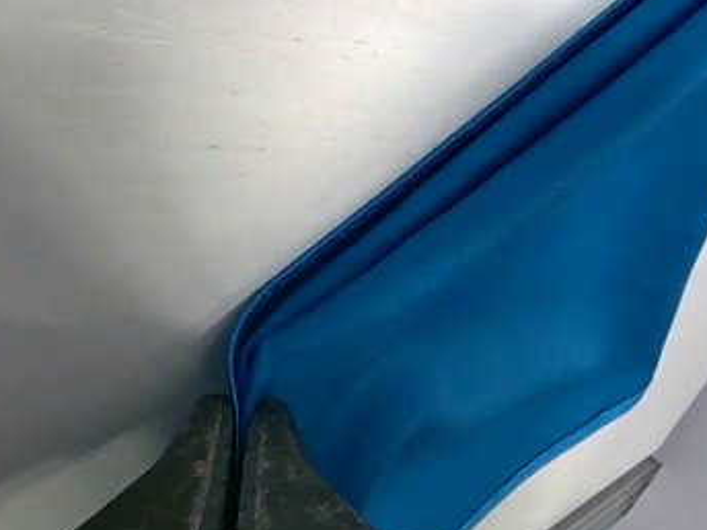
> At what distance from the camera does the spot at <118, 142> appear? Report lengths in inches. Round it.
Around 4 in.
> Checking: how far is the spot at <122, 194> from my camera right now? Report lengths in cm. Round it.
Maybe 11 cm.
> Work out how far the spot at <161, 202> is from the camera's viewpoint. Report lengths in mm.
118 mm.
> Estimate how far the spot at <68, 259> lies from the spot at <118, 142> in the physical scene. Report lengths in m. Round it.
It comes to 0.02 m.
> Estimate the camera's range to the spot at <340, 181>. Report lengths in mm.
The depth is 150 mm.
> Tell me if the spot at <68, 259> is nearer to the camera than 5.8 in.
yes
